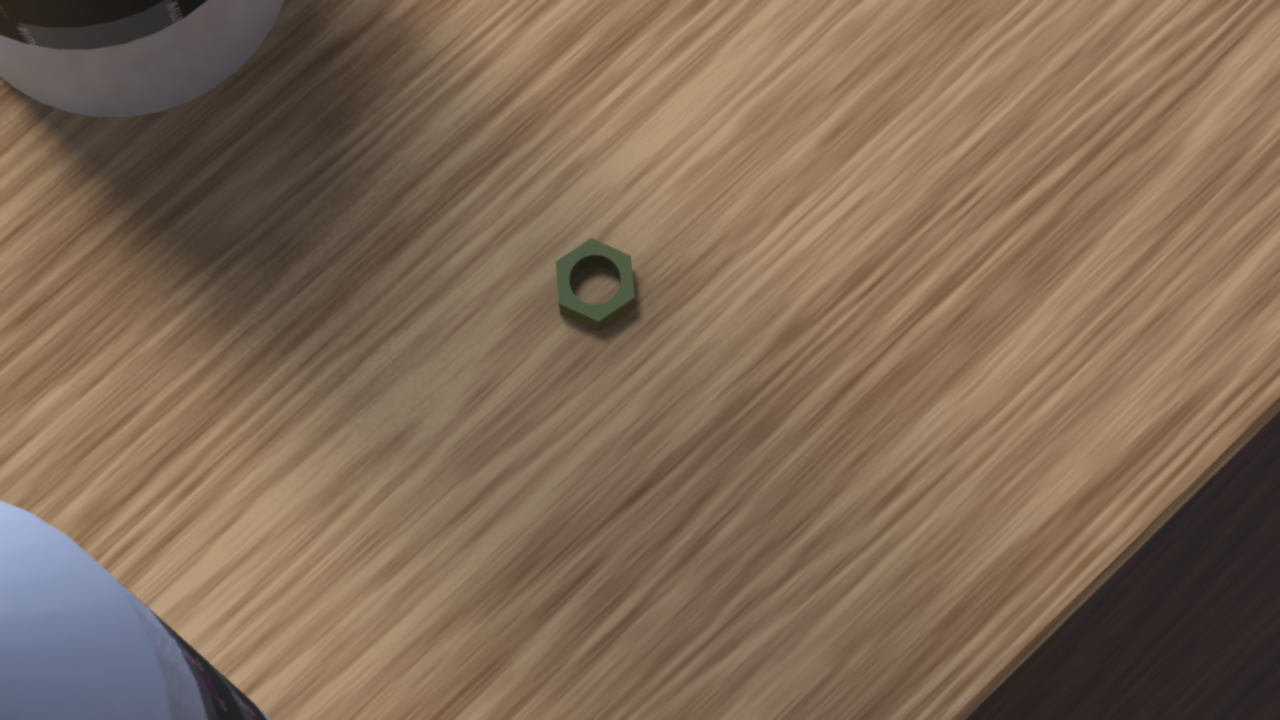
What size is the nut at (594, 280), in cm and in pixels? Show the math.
Actual size ~ 2.0 cm
Endpoints: (591, 238), (599, 331)
Size in the image = sqrt((599 - 591)**2 + (331 - 238)**2) = 93 px
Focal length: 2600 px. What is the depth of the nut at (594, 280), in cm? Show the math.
Depth = focal length * actual size / size in the image = 2600 * 2.0 / 93 = 55.9 cm
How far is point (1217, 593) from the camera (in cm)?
126.2
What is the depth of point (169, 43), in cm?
53.8
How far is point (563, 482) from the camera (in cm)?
54.7
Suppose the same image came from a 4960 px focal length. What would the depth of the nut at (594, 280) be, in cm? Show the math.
Depth = focal length * actual size / size in the image = 4960 * 2.0 / 93 = 106.7 cm
